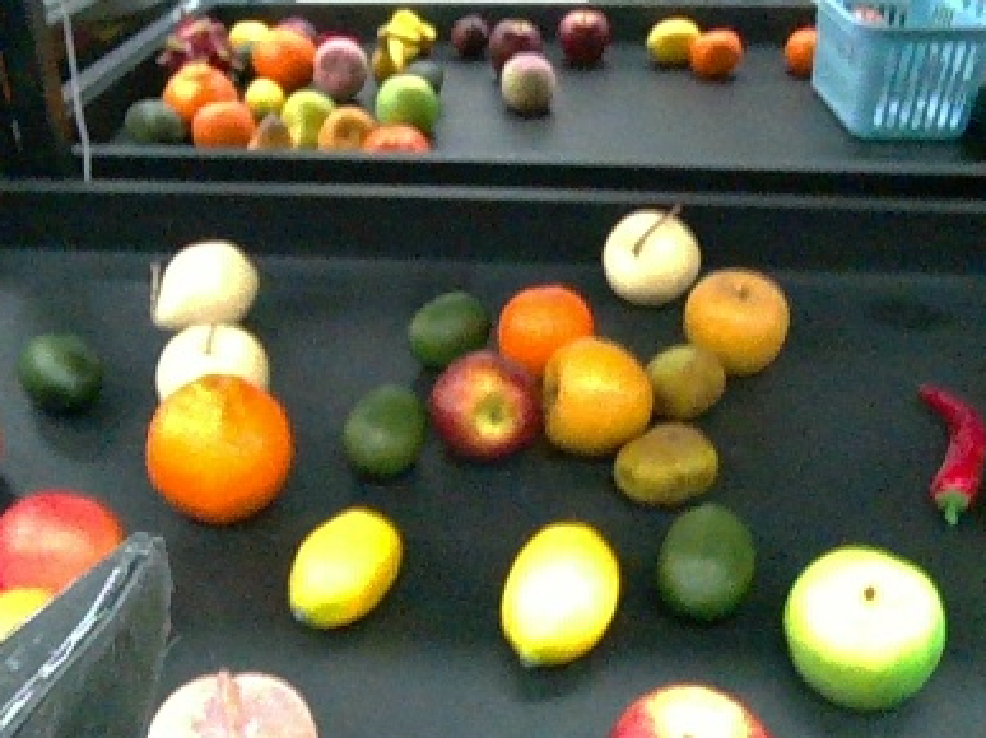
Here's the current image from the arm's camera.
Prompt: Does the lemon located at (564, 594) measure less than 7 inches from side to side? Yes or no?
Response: yes

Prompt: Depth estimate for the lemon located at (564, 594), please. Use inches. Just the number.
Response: 22.5

